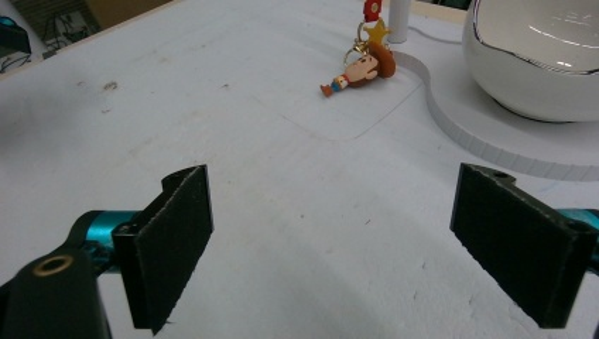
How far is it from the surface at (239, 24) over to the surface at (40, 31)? 2.121 meters
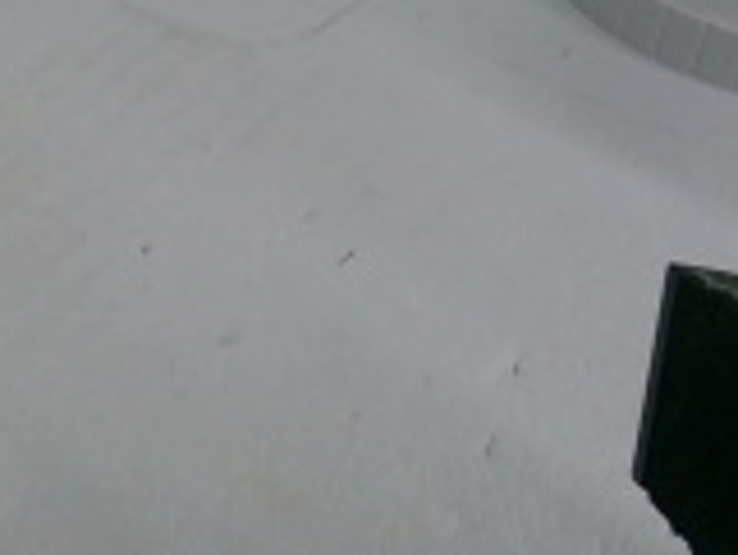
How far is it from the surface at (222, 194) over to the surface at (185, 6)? 0.076 meters
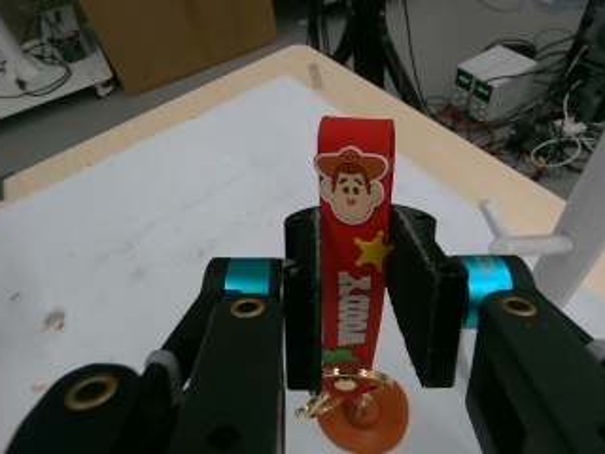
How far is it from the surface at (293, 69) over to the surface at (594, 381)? 0.558 meters
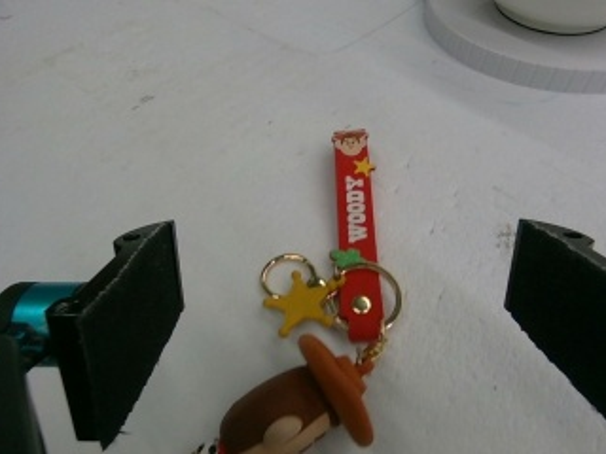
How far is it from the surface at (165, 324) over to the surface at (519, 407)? 0.122 meters
